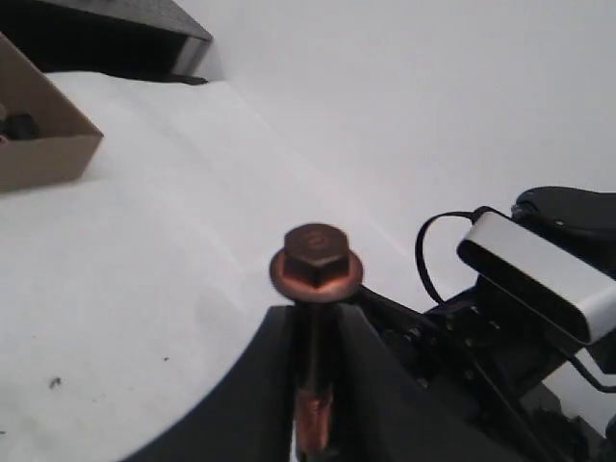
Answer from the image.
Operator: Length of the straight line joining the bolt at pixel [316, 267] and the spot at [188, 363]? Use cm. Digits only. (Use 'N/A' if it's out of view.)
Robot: 27.8
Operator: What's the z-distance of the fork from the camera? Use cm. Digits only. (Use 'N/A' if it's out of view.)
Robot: N/A
